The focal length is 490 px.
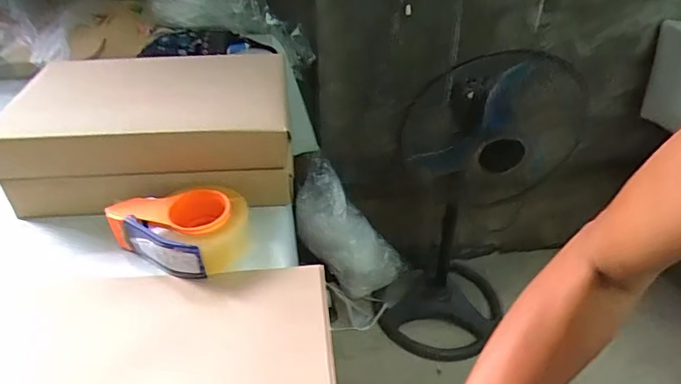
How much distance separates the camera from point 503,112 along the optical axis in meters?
1.067

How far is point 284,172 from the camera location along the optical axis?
2.286ft

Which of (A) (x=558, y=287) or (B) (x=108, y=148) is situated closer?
(A) (x=558, y=287)

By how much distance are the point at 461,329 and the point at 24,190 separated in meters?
1.311

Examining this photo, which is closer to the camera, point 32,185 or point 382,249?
point 32,185

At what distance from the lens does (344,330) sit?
5.103 ft

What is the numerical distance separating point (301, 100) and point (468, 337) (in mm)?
913

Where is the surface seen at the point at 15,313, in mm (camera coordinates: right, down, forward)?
(-398, 148, 594)

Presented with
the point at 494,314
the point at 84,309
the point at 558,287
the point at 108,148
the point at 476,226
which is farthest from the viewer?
the point at 494,314

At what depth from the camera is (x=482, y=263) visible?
1882mm

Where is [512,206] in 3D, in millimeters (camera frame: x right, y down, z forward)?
(492, 41, 1391)

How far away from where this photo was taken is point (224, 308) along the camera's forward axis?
22.64 inches

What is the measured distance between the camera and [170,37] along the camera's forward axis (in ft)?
3.673

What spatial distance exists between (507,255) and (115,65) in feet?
5.150

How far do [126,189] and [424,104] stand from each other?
33.80 inches

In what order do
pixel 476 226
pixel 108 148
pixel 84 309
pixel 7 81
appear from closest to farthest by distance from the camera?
pixel 84 309, pixel 108 148, pixel 7 81, pixel 476 226

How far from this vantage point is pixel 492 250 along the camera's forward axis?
191.6cm

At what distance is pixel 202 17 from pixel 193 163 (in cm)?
66.4

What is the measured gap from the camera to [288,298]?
59.1 cm

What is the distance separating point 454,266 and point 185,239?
143.6 centimetres

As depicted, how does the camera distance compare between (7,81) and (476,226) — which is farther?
(476,226)

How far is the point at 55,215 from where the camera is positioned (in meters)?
0.693

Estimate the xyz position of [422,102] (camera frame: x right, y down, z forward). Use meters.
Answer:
(0.219, -0.240, 1.301)
